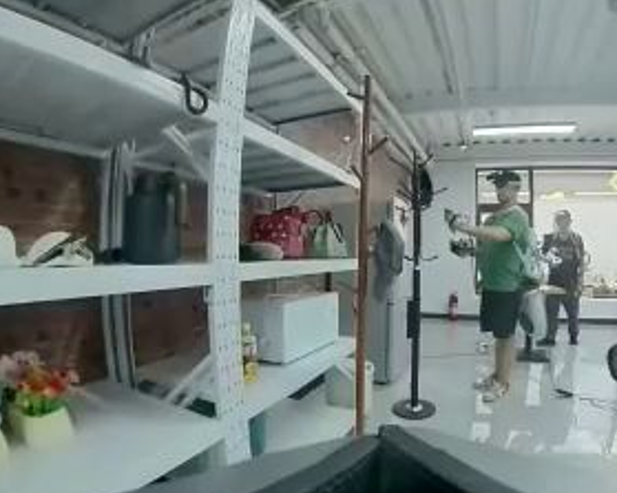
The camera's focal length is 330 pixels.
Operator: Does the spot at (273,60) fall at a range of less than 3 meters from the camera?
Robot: yes
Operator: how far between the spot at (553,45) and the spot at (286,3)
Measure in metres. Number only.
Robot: 2.20
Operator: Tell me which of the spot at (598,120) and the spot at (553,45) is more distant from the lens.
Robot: spot at (598,120)
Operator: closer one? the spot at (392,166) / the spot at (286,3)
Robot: spot at (286,3)
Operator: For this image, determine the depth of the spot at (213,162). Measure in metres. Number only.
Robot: 0.87
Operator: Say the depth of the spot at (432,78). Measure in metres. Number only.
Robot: 3.05
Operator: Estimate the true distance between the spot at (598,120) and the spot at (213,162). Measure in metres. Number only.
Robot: 4.72
